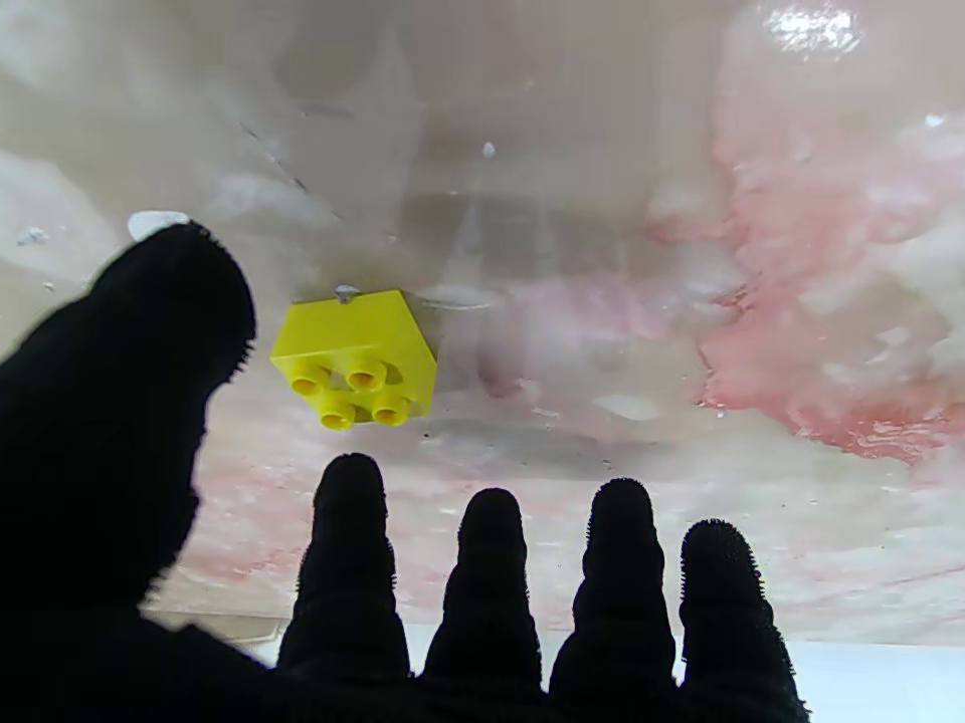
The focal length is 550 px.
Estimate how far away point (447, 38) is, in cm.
9.7
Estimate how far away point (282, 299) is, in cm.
15.2
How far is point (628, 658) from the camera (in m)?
0.118
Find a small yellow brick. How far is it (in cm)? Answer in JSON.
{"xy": [356, 356], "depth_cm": 13.9}
